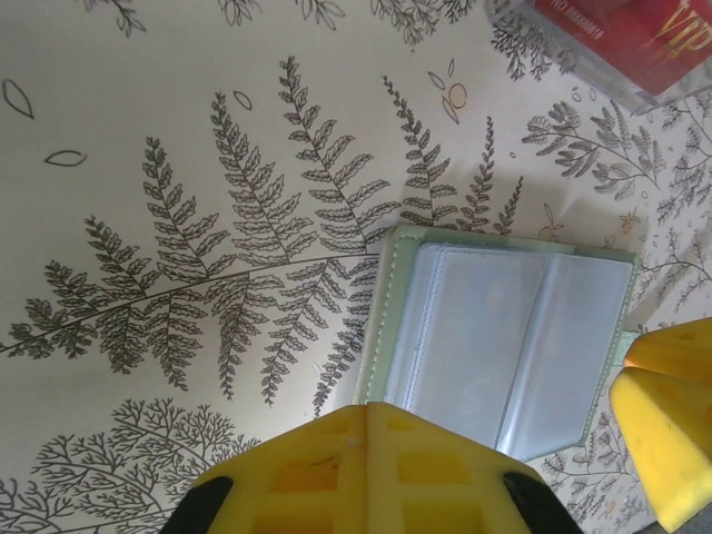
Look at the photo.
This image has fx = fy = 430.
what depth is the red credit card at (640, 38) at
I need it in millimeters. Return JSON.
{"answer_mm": 148}
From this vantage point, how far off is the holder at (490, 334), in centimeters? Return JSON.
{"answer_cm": 15.8}
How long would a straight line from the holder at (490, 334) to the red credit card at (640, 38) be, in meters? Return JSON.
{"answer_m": 0.115}
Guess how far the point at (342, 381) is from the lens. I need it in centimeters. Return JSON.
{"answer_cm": 13.9}
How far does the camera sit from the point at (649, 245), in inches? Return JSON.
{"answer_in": 8.9}
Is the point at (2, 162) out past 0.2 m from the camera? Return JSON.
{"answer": false}
